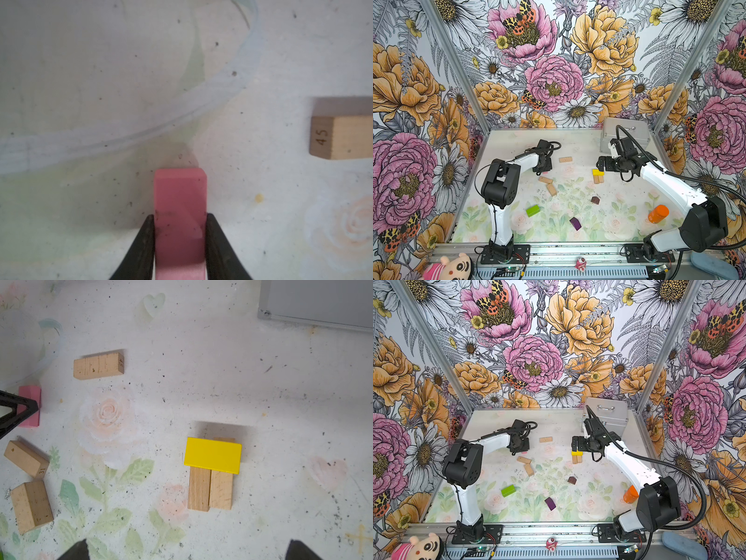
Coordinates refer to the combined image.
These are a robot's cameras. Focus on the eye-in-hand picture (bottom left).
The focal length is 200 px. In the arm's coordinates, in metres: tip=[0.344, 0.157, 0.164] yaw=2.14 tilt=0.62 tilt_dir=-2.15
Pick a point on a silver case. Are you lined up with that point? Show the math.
Silver case: pixel (358, 291)
Where the gripper would land if lowered straight down: (221, 496)
Gap right in the image ≈ 0.125 m
Gap up in the image ≈ 0.171 m
Image right, in the arm's axes = (cos(yaw), sin(yaw)) = (cos(2.14), sin(2.14)) = (-0.539, 0.842)
Image up, in the arm's axes = (-sin(yaw), cos(yaw)) = (-0.842, -0.539)
Move = gap right · image right + gap up · image up = 0.125 · (-0.539, 0.842) + 0.171 · (-0.842, -0.539) = (-0.211, 0.013) m
New position = tip + move = (0.344, 0.157) + (-0.211, 0.013) = (0.133, 0.170) m
Length of the move = √((-0.211)² + 0.013²) = 0.211 m
Lined up (within 0.02 m)? 0.211 ≥ 0.02, so no
